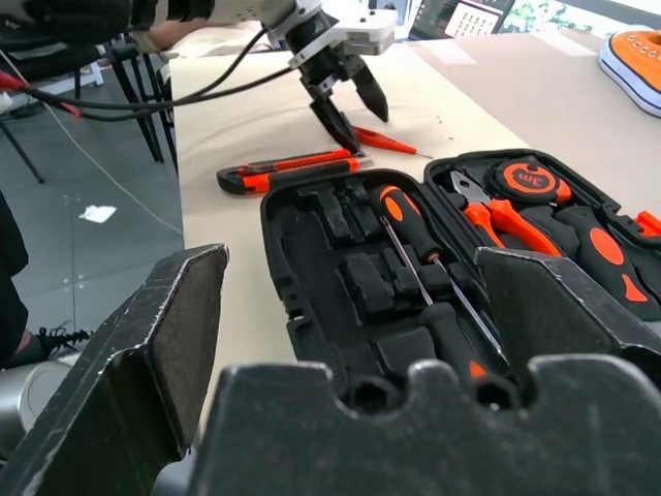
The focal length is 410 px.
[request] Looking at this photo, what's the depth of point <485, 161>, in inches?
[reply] Around 15.4 inches.
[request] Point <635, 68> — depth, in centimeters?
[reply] Around 57.7 centimeters.
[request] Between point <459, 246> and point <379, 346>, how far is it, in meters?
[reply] Around 0.105 meters.
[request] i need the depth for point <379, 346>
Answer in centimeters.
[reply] Around 24.4 centimeters.
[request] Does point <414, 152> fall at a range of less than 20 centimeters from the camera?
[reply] Nope.
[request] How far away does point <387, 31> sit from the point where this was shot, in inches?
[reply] Around 14.6 inches.
